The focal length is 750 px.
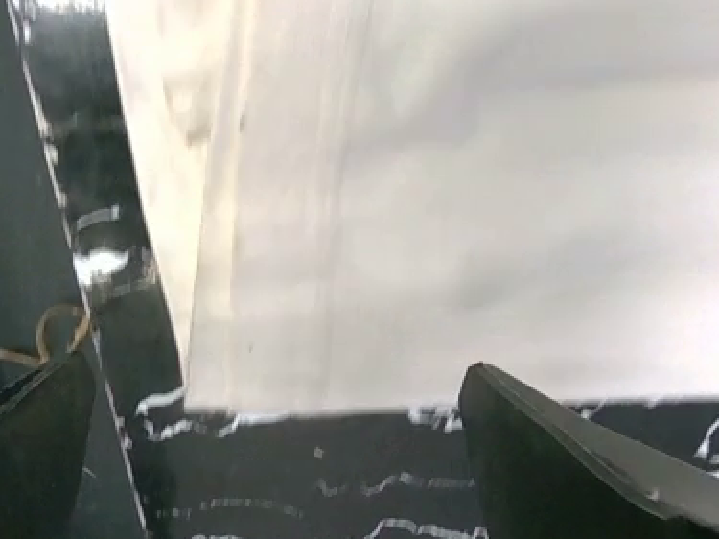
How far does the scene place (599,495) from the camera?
0.089 meters

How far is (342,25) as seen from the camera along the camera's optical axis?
138 mm

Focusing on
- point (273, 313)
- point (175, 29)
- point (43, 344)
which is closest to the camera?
point (175, 29)

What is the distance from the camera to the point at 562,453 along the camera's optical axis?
0.100 m

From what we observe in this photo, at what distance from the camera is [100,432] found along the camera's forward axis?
0.705ft

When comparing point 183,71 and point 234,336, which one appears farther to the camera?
point 234,336

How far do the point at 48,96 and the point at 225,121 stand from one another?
40mm

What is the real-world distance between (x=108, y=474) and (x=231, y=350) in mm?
90

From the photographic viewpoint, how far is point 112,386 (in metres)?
0.187

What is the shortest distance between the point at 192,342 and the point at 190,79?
2.20 inches

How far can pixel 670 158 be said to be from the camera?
15.9cm

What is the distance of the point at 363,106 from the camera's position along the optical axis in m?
0.145

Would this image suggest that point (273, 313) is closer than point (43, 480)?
No

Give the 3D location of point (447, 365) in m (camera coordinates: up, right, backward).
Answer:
(-0.022, 0.020, -0.174)

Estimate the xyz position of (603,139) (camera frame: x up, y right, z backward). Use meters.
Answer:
(0.026, 0.048, -0.155)

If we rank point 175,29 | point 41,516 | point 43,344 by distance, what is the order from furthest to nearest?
point 43,344 > point 175,29 > point 41,516

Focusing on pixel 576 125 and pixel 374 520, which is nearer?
pixel 576 125

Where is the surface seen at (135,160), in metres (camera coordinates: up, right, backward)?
(0.023, -0.047, -0.155)

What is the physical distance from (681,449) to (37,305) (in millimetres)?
175

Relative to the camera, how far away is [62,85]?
0.492ft

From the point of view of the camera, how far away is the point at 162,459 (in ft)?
0.653

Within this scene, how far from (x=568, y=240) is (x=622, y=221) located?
0.011 m

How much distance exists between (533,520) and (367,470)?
99mm
